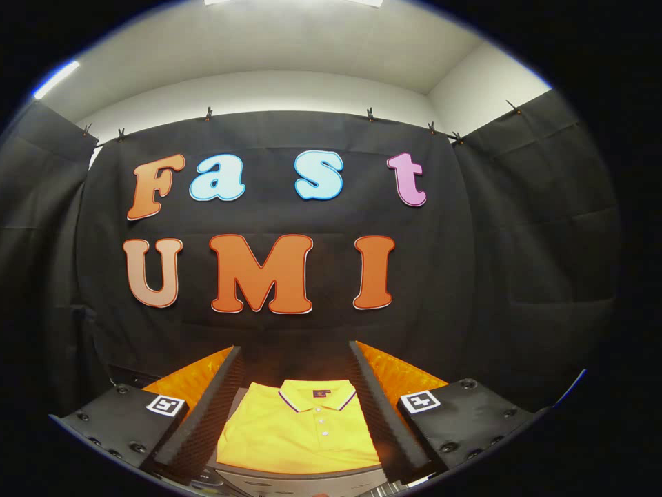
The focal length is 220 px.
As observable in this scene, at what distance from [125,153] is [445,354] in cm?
210.3

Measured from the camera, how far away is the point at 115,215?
0.64m

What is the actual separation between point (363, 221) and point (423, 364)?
842mm

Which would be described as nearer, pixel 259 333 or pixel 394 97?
pixel 259 333

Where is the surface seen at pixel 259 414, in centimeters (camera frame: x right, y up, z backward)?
(-14.1, -43.8, -34.6)

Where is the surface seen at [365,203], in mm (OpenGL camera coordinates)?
(151, 214, -919)

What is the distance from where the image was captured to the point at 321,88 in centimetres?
111.8

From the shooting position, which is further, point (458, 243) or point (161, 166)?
point (458, 243)

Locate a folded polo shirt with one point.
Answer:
(301, 428)

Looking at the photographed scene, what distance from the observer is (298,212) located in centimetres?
85.1

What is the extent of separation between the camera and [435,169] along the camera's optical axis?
106.4cm

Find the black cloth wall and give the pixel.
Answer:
[276, 324]

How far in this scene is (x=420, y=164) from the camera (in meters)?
1.05

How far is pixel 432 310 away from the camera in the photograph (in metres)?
0.92

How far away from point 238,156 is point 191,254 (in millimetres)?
525

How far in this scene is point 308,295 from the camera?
2.662 feet

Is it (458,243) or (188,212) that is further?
(458,243)

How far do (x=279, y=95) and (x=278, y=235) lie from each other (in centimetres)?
106.4

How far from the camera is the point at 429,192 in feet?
3.35
